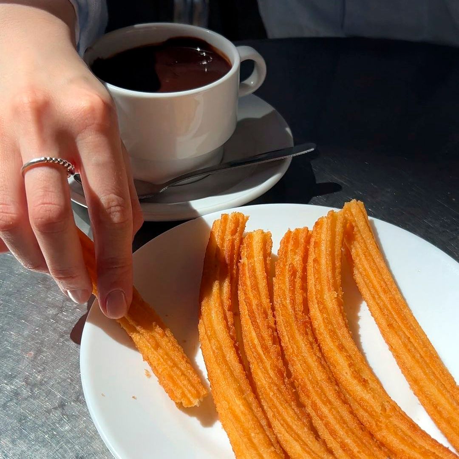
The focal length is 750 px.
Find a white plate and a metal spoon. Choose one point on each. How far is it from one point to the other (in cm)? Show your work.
White plate: pixel (232, 182), depth ≈ 41.8 cm
Metal spoon: pixel (220, 168), depth ≈ 41.1 cm
Offset in the image plane ≈ 1.0 cm
Depth offset = 41.8 − 41.1 = 0.7 cm
Straight-line distance = √(offset in the image plane² + depth offset²) = √(1.0² + 0.7²) = 1.2 cm
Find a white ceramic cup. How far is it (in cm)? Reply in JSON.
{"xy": [181, 112], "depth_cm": 38.4}
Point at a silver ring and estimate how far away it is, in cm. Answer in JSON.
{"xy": [49, 161], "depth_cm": 29.7}
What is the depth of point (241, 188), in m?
0.405
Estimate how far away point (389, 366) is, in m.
0.335
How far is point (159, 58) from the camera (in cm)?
41.9
